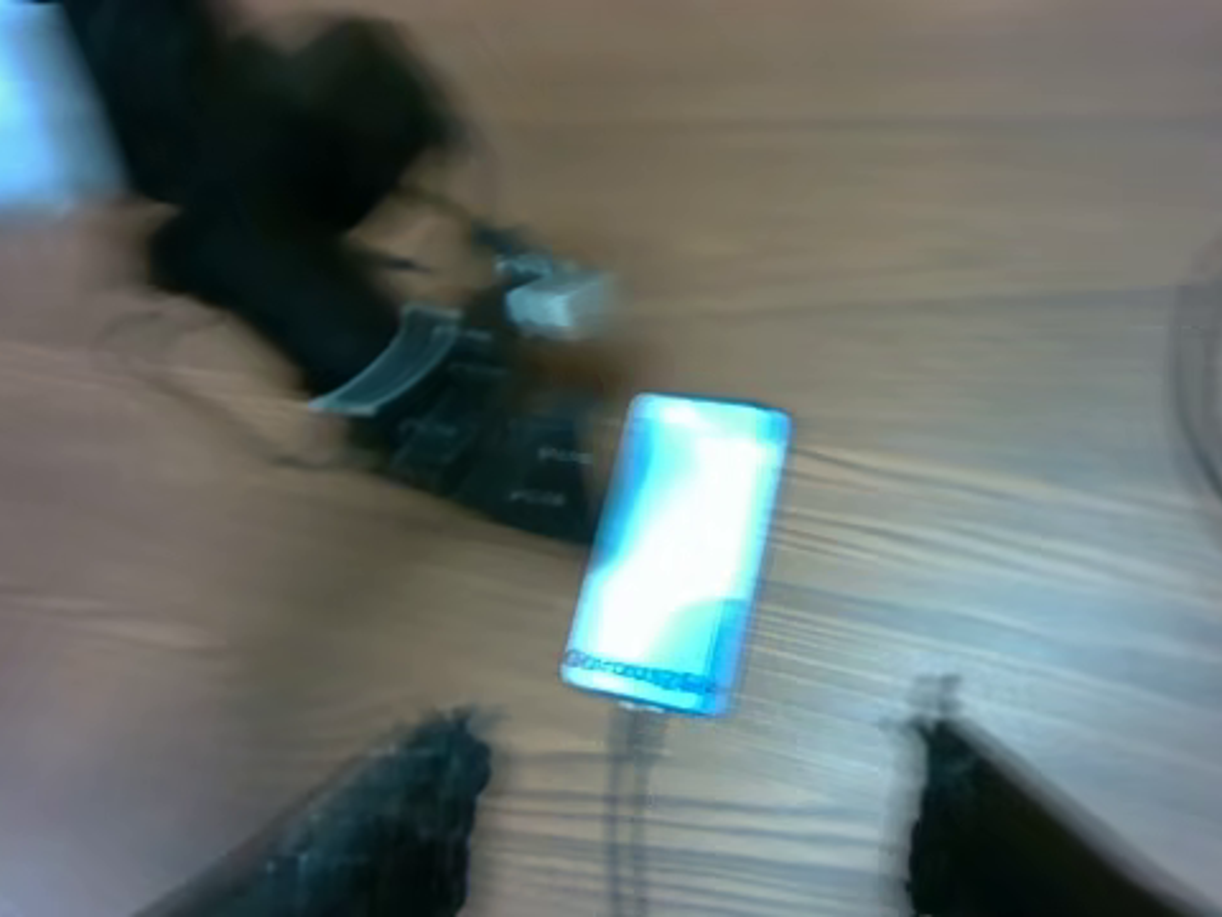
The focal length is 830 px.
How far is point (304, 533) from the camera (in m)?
0.488
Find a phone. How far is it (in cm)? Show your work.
Pixel: (673, 576)
Opposite edges: (641, 704), (712, 401)
Size in pixels = √((712 − 641)² + (704 − 401)²) = 311 px
Actual size ≈ 15.7 cm
Distance from the camera = focal length × actual size ÷ size in pixels = 830 × 15.7 ÷ 311 = 41.9 cm
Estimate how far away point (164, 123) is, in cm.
24.1
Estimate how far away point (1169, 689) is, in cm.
34.4
